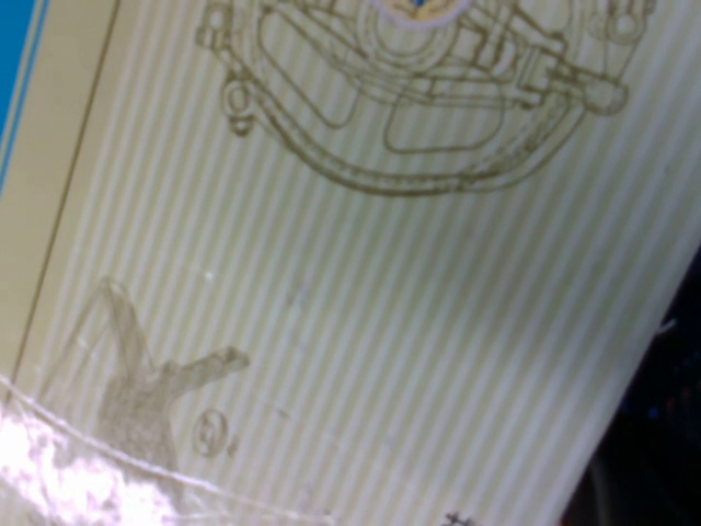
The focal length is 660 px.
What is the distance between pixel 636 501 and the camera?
0.08 meters
